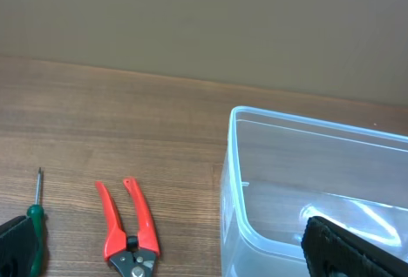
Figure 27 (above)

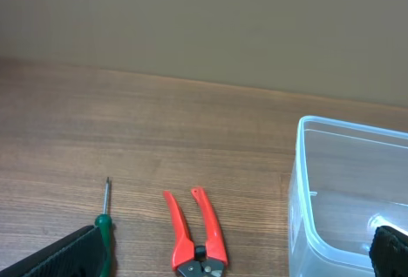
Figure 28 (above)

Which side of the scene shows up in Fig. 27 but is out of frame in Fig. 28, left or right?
Right.

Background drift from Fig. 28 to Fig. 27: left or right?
Left.

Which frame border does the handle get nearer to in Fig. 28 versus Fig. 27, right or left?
Right.

